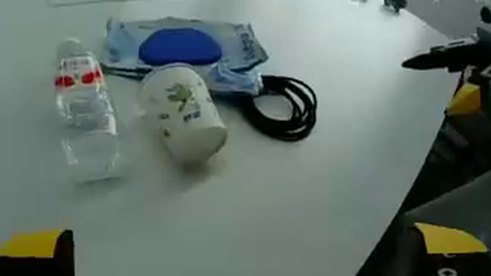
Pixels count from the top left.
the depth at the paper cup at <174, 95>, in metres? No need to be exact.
0.29 m

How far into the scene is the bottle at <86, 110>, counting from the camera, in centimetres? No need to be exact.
25 cm

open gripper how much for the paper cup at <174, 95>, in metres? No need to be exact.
0.06 m

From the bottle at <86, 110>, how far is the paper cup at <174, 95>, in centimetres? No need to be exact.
8 cm

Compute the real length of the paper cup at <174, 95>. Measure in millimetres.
97 mm

